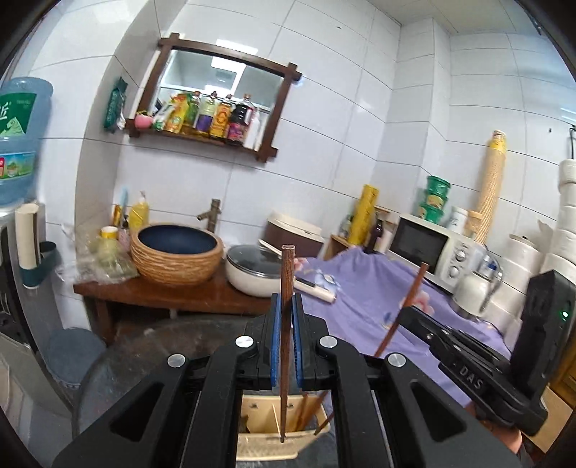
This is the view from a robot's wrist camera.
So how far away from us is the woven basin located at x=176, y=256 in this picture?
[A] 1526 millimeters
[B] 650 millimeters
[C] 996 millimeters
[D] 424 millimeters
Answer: B
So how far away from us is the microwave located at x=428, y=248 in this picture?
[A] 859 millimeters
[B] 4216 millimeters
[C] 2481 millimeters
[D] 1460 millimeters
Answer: A
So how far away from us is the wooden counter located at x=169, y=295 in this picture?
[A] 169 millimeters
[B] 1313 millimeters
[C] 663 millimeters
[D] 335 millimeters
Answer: C
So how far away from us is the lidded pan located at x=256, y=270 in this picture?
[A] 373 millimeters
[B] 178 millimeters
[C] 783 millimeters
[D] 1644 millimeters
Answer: C
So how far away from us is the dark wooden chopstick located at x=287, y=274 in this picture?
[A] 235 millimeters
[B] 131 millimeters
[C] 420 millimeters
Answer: B
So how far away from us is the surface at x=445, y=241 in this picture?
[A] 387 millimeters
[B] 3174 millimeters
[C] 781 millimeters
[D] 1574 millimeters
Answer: C
